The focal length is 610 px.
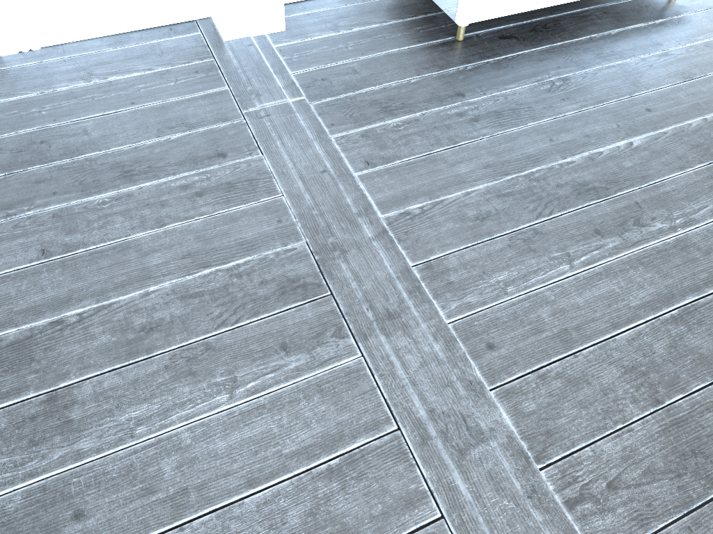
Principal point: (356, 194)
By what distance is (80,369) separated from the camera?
1269mm

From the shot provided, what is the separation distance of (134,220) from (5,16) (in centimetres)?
93

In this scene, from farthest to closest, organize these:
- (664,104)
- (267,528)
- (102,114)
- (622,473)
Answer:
(664,104), (102,114), (622,473), (267,528)

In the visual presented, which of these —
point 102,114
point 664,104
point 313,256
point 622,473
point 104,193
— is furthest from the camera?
point 664,104

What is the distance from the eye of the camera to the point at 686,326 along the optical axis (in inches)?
55.1

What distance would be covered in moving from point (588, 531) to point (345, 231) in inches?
32.1

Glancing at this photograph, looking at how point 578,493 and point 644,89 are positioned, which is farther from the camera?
point 644,89

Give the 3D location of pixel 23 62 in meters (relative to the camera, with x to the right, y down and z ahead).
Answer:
(-1.09, -0.43, 2.00)

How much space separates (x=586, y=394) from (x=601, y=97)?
108 centimetres

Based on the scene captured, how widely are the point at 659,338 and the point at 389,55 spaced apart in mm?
1237

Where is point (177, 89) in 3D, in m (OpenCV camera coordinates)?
(-0.57, -0.33, 1.94)

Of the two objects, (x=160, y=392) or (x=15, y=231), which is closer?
(x=160, y=392)

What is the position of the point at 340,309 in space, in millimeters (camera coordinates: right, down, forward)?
(-37, 263, 1401)

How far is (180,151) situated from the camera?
1.74m

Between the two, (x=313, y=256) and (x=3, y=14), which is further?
(x=3, y=14)

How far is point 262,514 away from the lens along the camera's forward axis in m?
1.09

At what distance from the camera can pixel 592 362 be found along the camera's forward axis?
1328 mm

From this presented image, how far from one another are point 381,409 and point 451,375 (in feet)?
0.54

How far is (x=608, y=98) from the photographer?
2.00 metres

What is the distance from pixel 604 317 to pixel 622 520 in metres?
0.44

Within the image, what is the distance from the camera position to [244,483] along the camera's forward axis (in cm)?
112

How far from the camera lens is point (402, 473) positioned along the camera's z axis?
3.77ft

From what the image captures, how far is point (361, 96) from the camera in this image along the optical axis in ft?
6.41
